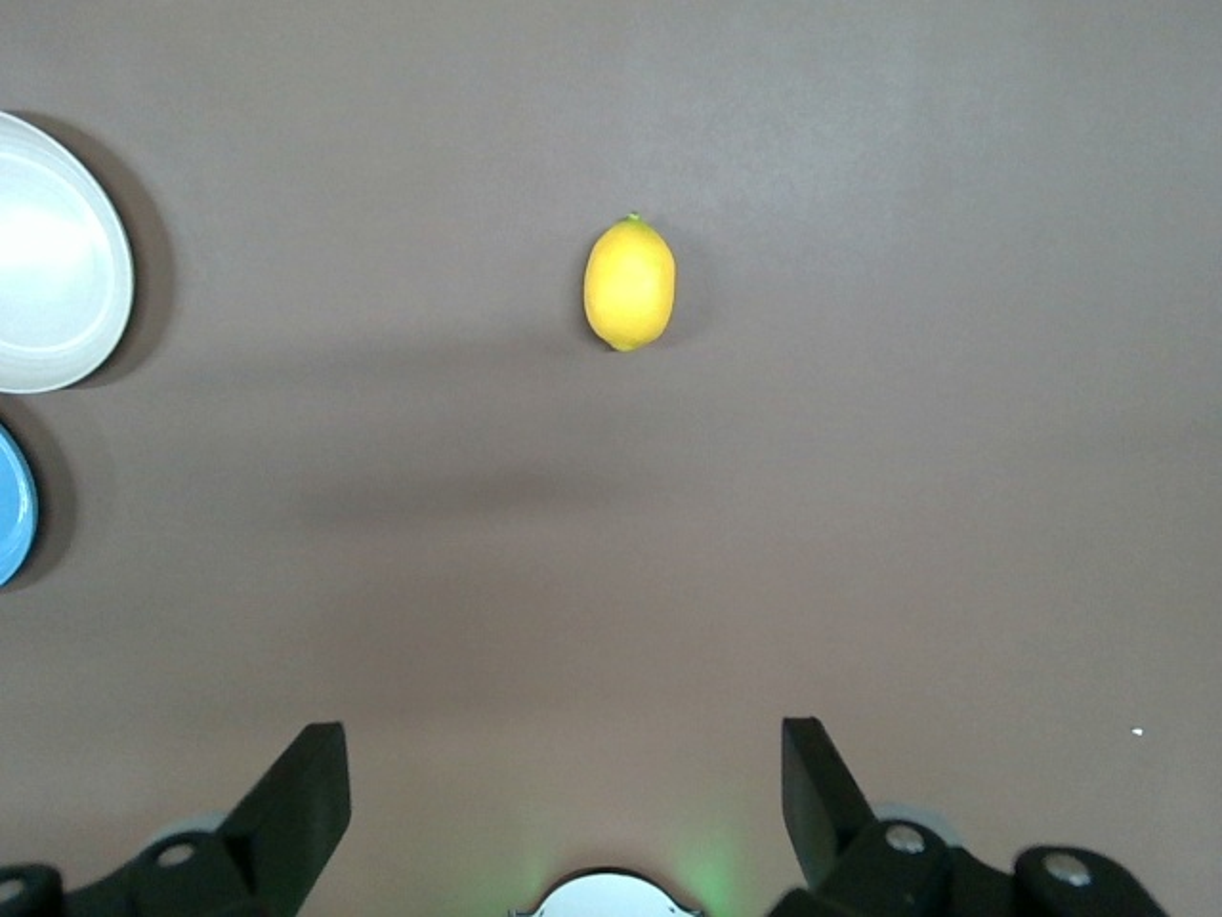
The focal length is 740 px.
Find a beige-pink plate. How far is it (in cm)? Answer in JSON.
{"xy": [48, 258], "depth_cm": 53.8}
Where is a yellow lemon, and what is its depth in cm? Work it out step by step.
Location: (629, 285)
Edges: (630, 214), (630, 350)
Size in pixels = 350 - 214 = 136 px
True size ≈ 9.1 cm
Distance = focal length * true size / size in pixels = 740 * 9.1 / 136 = 49.5 cm
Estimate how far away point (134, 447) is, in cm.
58.9
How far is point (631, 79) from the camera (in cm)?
50.5
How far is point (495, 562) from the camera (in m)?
0.611
